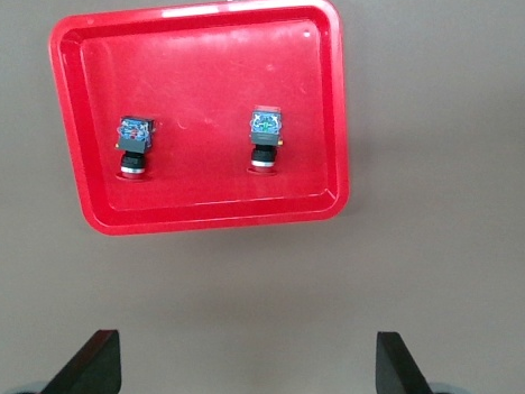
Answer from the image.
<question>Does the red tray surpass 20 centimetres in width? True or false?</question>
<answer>True</answer>
